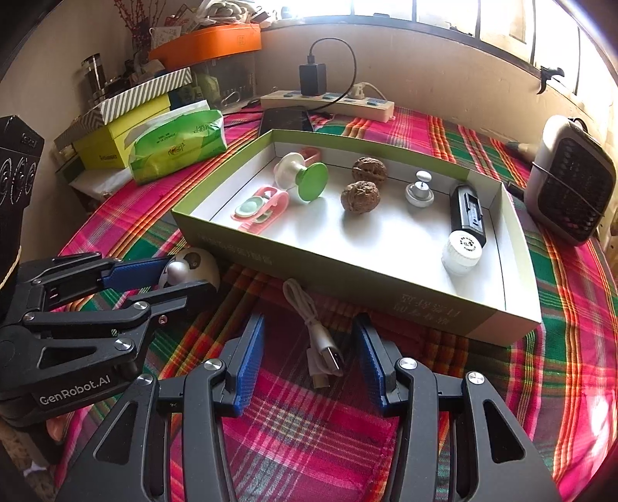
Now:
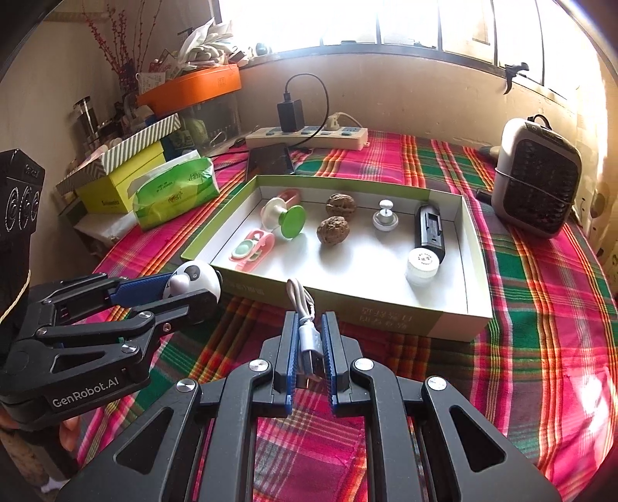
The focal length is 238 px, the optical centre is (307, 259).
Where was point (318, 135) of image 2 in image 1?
[341, 101]
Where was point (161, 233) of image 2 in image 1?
[156, 188]
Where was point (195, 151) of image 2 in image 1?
[204, 101]
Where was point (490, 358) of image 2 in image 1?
[525, 368]
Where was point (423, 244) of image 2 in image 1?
[464, 227]
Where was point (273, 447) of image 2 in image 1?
[271, 465]
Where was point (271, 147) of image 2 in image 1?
[288, 109]
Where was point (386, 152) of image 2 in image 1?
[413, 128]
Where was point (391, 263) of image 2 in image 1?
[426, 243]
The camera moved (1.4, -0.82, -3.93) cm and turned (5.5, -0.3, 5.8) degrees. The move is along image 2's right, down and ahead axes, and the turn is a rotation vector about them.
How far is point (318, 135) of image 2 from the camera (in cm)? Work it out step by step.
Match in image 1: (341, 101)
Lens distortion: too large to triangulate
Depth by eye ~ 40.5 cm
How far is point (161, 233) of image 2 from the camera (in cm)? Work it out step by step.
Match in image 1: (156, 188)
Lens distortion: too large to triangulate
Depth by eye ~ 28.4 cm
